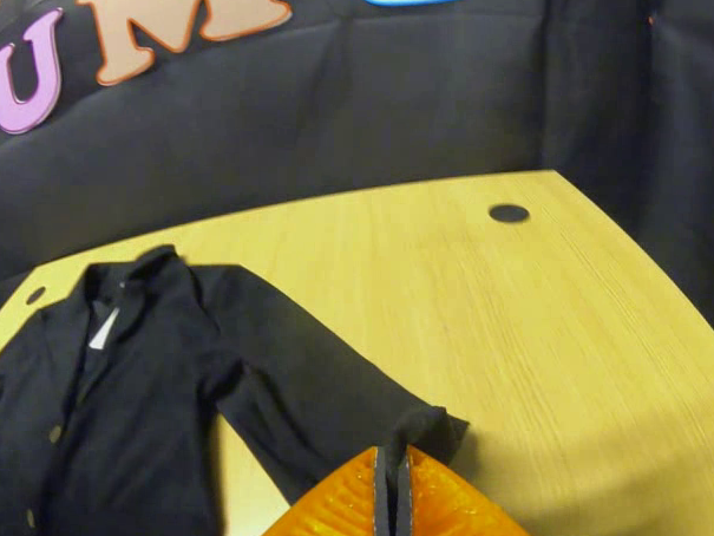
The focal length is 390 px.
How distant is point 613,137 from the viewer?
0.48 metres

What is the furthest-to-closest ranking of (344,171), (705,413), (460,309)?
(344,171)
(460,309)
(705,413)

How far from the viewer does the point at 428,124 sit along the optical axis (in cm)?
50.4

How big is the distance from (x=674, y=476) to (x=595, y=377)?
12.0 centimetres

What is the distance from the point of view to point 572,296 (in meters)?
0.35

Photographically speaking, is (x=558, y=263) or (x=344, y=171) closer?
(x=558, y=263)

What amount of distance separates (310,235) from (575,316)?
0.33 meters

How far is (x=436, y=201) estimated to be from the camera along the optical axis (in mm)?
517

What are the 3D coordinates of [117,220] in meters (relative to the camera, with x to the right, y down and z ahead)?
(-0.411, -0.110, 0.577)

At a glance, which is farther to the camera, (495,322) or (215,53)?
(215,53)

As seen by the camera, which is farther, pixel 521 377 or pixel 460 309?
pixel 460 309

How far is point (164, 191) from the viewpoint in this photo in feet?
1.82

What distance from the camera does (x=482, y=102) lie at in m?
0.47

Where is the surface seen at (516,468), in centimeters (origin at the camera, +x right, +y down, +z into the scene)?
(10.8, 14.9, 21.3)

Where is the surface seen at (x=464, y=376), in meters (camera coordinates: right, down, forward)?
(0.087, 0.097, 0.294)

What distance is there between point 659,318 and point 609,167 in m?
0.34

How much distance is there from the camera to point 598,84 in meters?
0.43

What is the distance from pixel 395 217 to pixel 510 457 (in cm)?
35.4

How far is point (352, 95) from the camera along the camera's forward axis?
478 mm

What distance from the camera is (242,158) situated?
53.2 centimetres

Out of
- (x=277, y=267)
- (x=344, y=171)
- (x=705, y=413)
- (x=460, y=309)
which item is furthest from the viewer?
(x=344, y=171)

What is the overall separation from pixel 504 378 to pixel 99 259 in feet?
2.12

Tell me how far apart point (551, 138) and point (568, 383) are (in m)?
0.41
